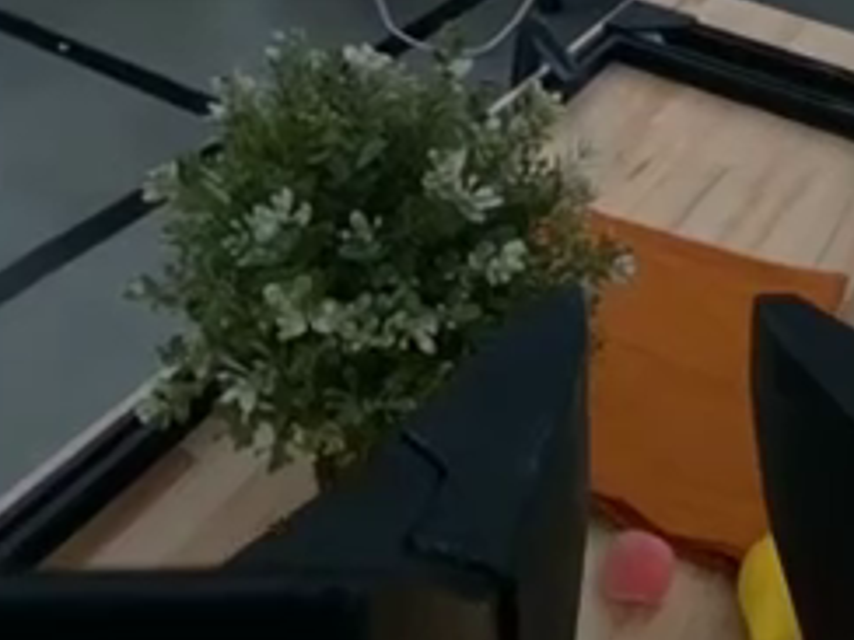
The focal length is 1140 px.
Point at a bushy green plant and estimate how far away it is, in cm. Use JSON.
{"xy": [362, 236], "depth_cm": 40.3}
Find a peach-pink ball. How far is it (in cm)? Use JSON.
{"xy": [638, 568], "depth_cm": 48.9}
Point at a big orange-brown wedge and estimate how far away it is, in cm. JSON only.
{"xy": [691, 379], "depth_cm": 60.6}
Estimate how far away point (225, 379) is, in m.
0.392
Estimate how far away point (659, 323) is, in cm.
64.3
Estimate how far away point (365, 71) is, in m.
0.447
